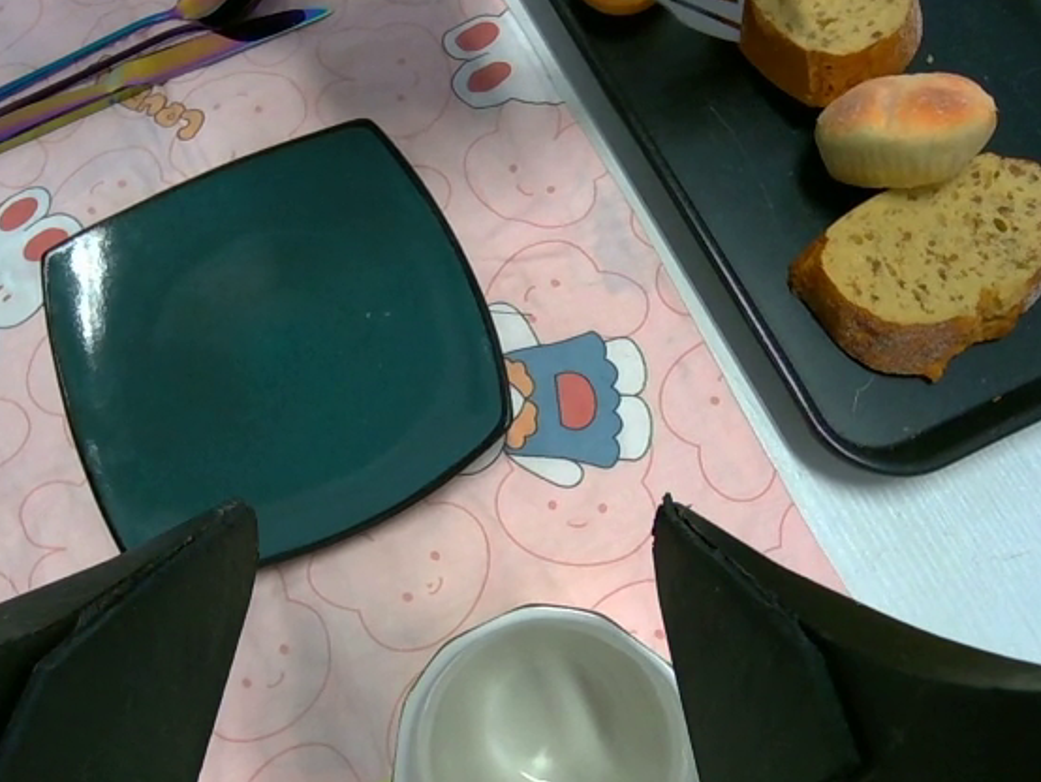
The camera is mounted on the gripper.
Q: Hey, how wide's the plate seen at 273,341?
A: around 188 millimetres
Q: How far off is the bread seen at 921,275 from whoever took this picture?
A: around 304 millimetres
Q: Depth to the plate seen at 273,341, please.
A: around 329 millimetres
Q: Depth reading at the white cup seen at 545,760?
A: around 274 millimetres
